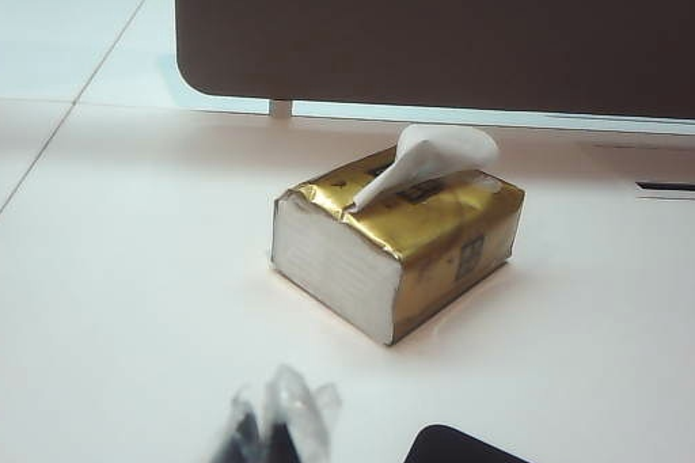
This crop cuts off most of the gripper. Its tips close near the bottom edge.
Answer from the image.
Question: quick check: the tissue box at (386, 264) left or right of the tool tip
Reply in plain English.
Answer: Should be right.

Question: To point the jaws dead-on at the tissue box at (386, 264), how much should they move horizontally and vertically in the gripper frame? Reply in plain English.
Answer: It's 4.1 cm right and 10.9 cm down.

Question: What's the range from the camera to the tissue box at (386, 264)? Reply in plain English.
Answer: Around 32.3 cm.

